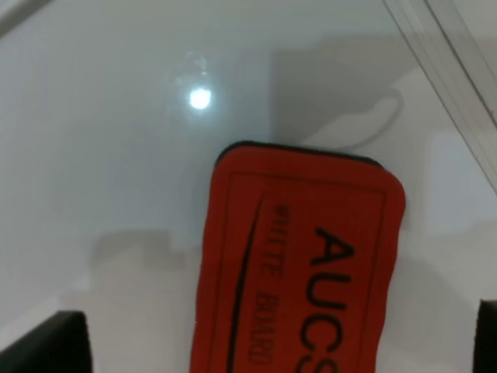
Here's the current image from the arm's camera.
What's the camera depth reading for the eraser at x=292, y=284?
15.8 cm.
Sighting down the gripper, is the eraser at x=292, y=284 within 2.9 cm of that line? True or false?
True.
